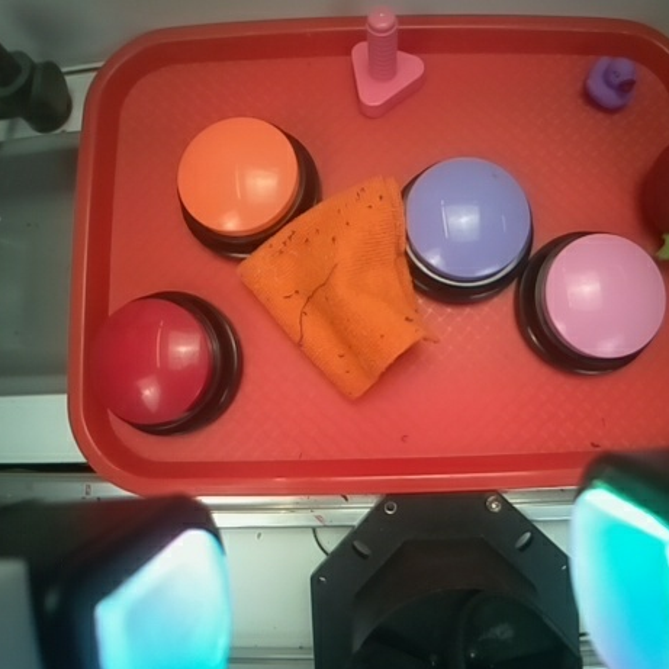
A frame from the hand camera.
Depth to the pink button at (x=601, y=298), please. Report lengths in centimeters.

26 cm

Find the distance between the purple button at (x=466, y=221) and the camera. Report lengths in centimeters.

26 cm

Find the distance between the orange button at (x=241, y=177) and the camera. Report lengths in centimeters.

25 cm

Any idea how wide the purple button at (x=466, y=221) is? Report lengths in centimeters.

7 cm

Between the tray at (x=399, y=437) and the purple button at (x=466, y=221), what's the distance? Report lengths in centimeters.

13 cm

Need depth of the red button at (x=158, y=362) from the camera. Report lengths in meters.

0.24 m

